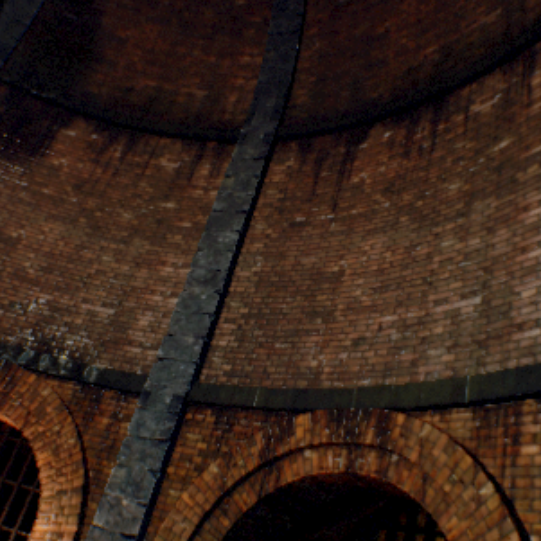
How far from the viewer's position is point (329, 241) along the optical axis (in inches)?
331

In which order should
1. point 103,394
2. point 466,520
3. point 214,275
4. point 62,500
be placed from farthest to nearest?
point 214,275 → point 103,394 → point 62,500 → point 466,520

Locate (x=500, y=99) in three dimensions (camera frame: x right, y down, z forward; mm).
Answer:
(3010, -2235, 7701)

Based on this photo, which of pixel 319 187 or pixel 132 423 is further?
pixel 319 187

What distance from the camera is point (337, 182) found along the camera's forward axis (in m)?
9.09

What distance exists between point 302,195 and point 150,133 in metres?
3.57

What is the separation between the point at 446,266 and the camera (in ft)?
22.3

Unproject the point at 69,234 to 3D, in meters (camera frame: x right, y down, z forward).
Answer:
(-3.45, -0.60, 9.74)

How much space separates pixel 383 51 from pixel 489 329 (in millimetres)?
6234

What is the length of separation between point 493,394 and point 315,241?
388cm

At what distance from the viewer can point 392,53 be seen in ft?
33.1

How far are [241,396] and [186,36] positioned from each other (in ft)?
26.3

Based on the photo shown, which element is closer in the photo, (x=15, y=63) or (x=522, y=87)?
(x=522, y=87)

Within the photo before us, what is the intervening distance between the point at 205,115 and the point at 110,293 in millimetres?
4122

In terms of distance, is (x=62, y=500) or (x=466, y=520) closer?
(x=466, y=520)

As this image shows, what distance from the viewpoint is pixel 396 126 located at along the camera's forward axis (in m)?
9.06

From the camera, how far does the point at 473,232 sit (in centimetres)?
677

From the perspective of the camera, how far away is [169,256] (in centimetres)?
942

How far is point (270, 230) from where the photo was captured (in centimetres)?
914

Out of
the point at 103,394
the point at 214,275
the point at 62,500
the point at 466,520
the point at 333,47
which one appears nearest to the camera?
the point at 466,520

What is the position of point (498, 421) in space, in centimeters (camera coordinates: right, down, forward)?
(206, 137, 522)

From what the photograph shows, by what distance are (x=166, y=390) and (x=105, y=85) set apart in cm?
674

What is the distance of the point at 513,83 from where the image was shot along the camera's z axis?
7655mm
